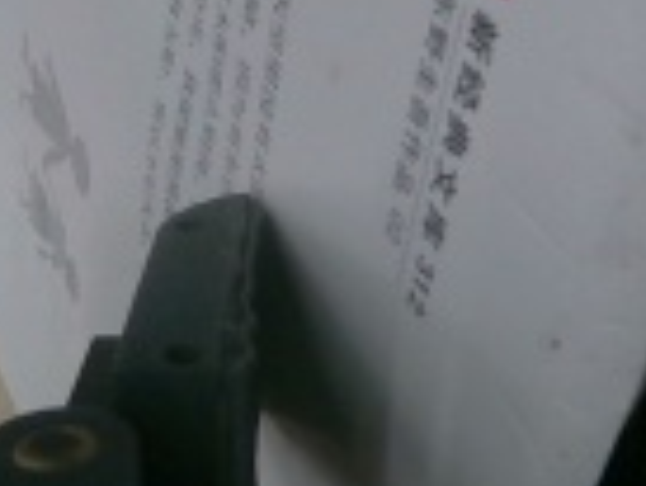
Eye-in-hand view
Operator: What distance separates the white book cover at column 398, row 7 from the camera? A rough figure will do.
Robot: That's 9 cm.
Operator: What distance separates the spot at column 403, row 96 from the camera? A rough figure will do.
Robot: That's 9 cm.
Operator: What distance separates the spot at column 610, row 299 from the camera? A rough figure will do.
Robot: That's 7 cm.
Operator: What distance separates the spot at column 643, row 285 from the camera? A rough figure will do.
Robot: That's 7 cm.
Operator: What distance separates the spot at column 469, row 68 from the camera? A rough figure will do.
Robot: That's 8 cm.
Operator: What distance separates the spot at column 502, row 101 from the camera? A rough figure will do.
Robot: That's 8 cm.
